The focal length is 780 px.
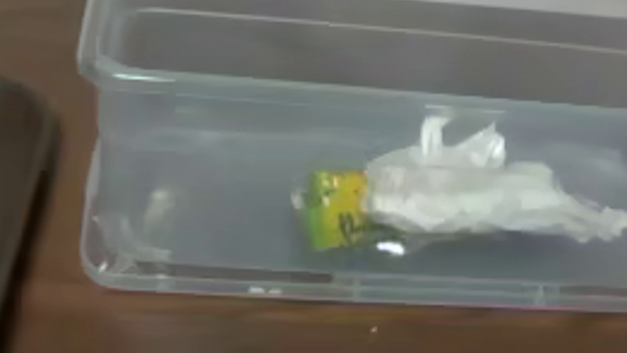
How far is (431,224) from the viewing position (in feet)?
1.12

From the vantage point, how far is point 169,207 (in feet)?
1.05

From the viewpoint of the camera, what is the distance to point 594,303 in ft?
1.20

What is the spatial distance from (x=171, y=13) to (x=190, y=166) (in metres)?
0.11

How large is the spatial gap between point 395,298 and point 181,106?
0.13m

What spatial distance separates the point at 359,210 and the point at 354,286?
3.3 centimetres

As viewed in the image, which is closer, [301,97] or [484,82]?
[301,97]

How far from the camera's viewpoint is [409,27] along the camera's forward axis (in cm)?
41.2

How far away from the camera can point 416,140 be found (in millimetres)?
319

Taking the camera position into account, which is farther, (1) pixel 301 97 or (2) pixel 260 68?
(2) pixel 260 68

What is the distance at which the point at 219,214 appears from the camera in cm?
32.9

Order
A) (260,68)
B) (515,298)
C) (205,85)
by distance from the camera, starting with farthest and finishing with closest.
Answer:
1. (260,68)
2. (515,298)
3. (205,85)

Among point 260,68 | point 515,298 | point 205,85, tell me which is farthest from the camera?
point 260,68

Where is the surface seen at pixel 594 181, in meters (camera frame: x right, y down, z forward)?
(0.120, 0.001, 0.348)

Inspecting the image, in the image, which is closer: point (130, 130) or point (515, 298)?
point (130, 130)

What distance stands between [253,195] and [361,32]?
0.13 meters

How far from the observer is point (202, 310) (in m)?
0.32

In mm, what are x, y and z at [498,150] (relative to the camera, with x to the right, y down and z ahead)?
(75, -11, 328)

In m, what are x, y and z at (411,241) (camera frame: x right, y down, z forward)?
(0.042, 0.027, 0.347)

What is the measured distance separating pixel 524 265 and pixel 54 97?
10.29 inches

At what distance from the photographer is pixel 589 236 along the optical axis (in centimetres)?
36.0

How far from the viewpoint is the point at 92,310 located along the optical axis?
31.1cm

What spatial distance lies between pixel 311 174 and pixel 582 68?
0.626ft
